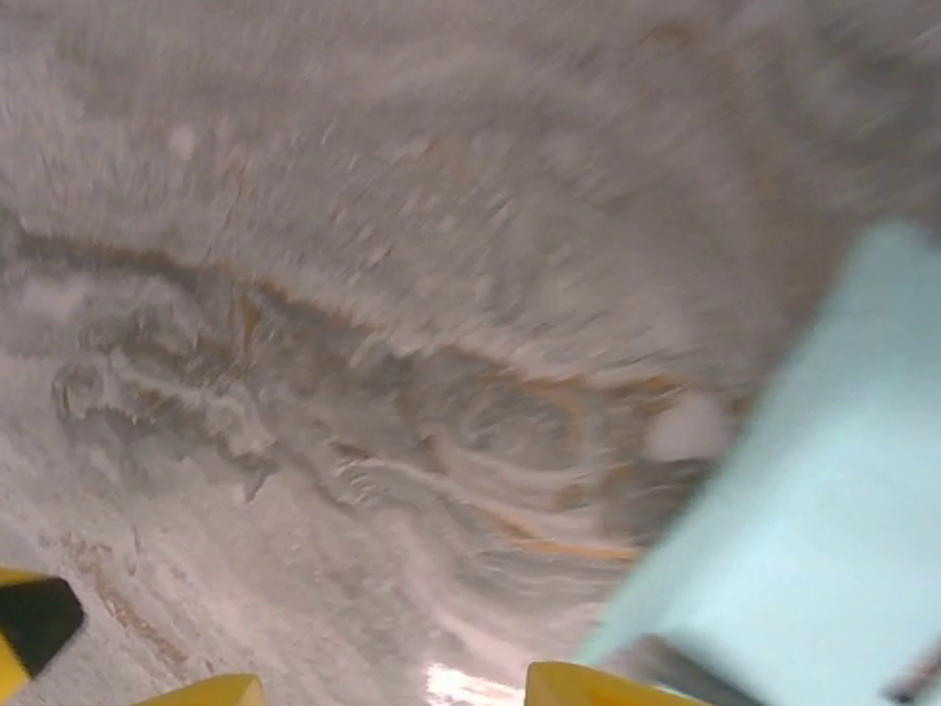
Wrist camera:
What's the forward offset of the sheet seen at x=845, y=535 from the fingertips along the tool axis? approx. 6.5cm
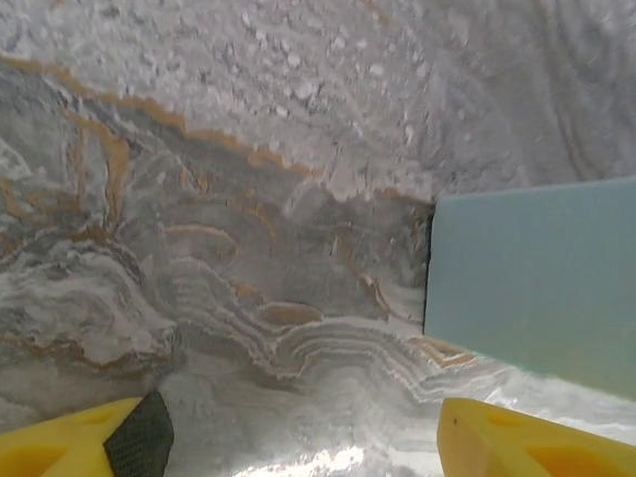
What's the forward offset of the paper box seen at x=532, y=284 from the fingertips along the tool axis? approx. 1.1cm
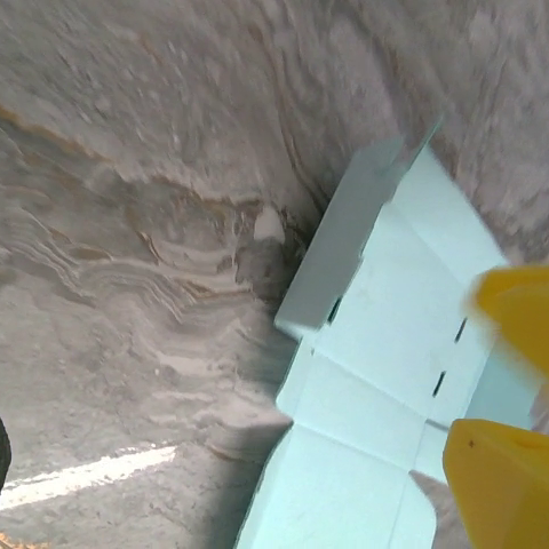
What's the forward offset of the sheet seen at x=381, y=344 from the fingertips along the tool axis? approx. 17.1cm
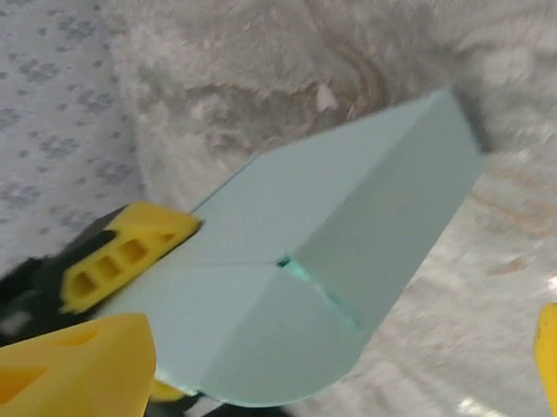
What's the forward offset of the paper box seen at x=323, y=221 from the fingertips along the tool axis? approx. 5.7cm
